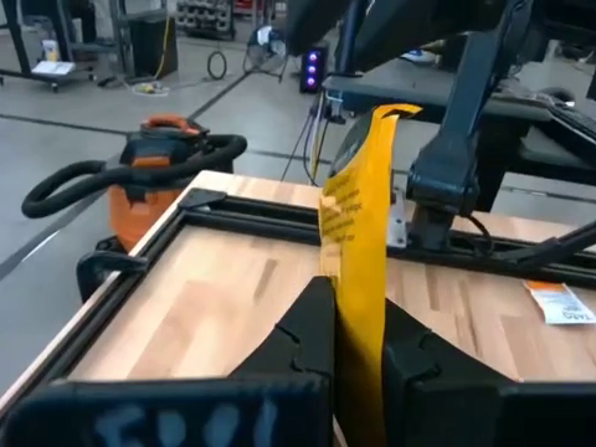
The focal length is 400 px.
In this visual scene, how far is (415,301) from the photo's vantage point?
50.5cm

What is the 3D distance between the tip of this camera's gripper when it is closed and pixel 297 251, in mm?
469

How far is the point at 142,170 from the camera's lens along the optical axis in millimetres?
1518

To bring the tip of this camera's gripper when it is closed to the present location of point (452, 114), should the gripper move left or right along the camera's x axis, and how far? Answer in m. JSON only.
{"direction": "right", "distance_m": 0.179}

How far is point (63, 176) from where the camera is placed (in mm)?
1721

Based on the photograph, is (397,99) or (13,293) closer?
(397,99)

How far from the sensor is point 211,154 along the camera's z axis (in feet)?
5.150

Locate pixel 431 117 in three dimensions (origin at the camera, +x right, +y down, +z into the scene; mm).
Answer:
(278, -221, 830)

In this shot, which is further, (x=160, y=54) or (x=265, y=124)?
(x=160, y=54)

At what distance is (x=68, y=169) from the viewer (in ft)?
5.705

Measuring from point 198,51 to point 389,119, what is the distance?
5487mm

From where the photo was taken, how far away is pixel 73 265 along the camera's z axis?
1782 mm

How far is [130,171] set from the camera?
4.998 ft

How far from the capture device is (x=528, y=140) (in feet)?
2.787

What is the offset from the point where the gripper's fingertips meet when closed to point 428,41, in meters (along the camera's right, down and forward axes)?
(0.035, -0.087, 0.038)

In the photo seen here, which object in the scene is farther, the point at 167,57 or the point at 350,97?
the point at 167,57

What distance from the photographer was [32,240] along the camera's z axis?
1.912 metres

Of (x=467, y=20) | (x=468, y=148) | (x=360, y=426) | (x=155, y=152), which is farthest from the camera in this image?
(x=155, y=152)

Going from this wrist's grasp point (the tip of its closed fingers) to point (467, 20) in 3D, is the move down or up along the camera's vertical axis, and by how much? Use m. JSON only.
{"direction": "up", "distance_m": 0.101}

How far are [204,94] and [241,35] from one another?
72.43 inches

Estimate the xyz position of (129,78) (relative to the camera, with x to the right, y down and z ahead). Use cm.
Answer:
(-165.9, -142.6, 400.1)

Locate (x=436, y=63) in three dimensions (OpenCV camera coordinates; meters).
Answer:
(0.363, -0.418, 1.044)

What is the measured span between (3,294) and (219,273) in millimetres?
1541

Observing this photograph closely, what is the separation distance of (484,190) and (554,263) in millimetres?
355

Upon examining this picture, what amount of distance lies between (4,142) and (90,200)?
1.093m

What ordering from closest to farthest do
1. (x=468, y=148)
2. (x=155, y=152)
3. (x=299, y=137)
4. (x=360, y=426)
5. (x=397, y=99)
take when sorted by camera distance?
(x=360, y=426), (x=468, y=148), (x=397, y=99), (x=155, y=152), (x=299, y=137)

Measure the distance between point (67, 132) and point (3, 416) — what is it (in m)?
3.137
